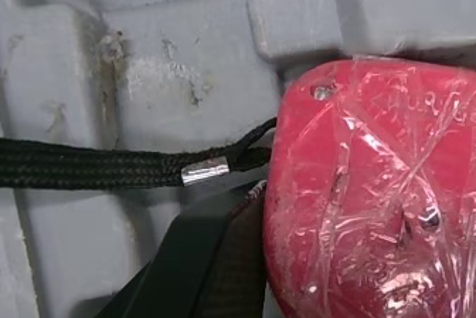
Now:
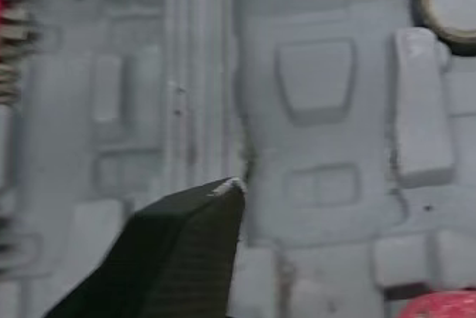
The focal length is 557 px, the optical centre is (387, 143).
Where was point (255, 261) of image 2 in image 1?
[42, 29]
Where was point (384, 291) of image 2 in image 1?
[275, 65]
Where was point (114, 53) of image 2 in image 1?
out of view
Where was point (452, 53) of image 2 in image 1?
out of view
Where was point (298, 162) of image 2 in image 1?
out of view
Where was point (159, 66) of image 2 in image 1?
out of view
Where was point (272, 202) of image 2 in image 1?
out of view
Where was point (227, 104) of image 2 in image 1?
out of view
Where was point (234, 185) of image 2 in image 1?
on the gripper
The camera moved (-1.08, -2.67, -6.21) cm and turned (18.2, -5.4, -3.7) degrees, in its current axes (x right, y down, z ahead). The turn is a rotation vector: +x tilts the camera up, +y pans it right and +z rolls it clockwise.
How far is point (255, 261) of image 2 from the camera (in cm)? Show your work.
Match in image 1: (42, 29)
Lens distortion: too large to triangulate
Depth ≈ 16.4 cm
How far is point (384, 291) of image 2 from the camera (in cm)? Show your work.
Match in image 1: (275, 65)
Lens distortion: small
With the camera's turn undone = (275, 65) rotated by (-18.2, 5.4, 3.7) degrees = (328, 238)
Shift in x = 328 − 384 = -56 px
Pixels from centre = 328 − 387 = -59 px
Depth = (focal length × move right − pixels from centre × move ahead) / shift = (557 × (-1.08) − (-59) × (-6.21)) / (-56) = (-601.56 − 366.39) / (-56) = -967.95 / (-56) = 17.3 cm
